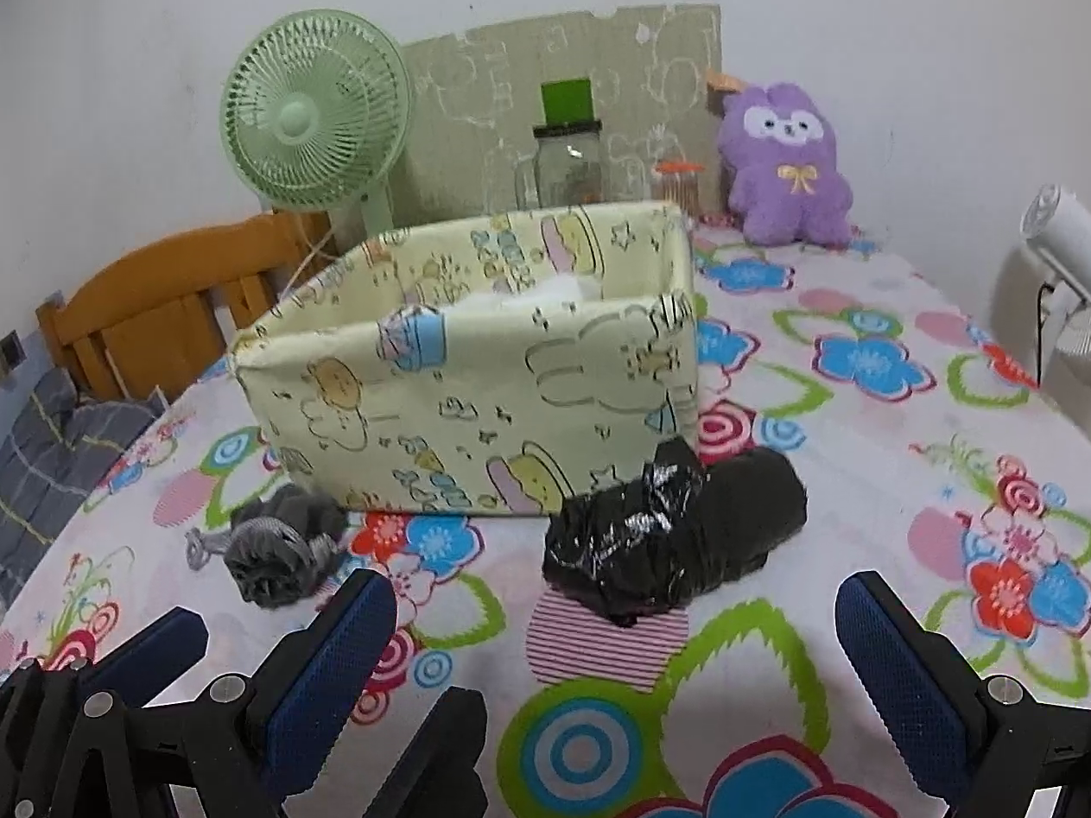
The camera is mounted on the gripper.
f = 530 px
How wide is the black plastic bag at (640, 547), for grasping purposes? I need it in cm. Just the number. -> 5
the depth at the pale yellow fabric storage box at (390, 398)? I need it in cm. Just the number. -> 19
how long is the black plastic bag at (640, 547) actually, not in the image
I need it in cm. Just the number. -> 10
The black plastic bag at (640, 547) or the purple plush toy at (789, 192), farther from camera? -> purple plush toy
